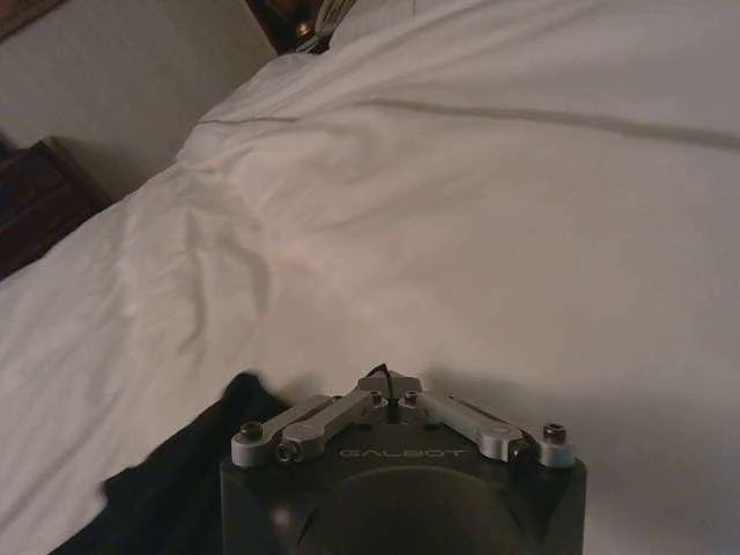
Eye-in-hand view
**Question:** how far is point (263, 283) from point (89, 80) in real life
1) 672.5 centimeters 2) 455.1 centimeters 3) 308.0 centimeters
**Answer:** 3) 308.0 centimeters

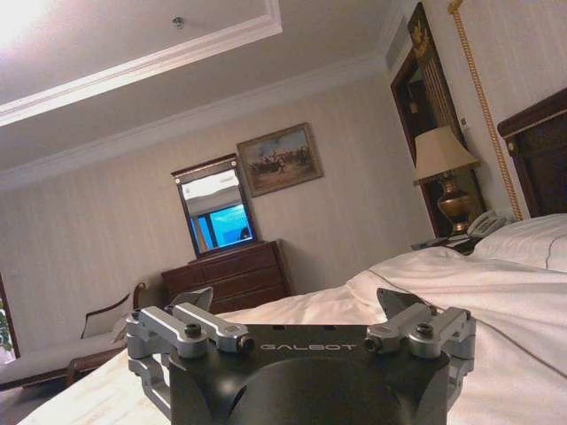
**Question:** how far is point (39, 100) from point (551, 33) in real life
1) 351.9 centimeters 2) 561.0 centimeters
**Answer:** 1) 351.9 centimeters

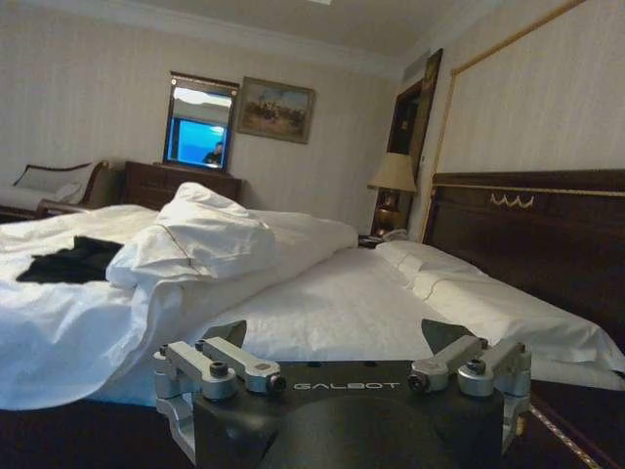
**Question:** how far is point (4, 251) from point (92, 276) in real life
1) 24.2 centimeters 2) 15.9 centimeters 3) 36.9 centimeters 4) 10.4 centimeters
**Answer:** 3) 36.9 centimeters

